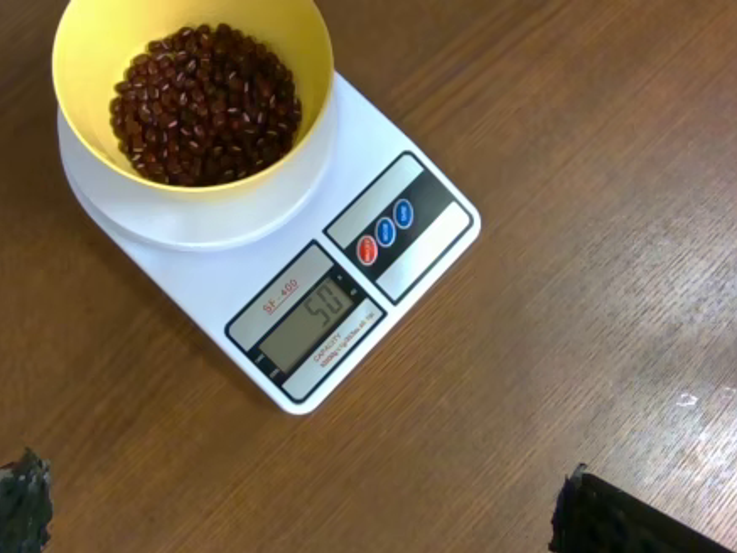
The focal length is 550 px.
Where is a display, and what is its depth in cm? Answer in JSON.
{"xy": [322, 309], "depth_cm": 28.7}
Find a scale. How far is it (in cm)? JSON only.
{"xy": [297, 267], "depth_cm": 28.6}
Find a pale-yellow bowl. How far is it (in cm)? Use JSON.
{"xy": [110, 27], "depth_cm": 25.4}
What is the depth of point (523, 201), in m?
0.32
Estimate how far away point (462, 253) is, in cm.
31.6
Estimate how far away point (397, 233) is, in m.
0.30
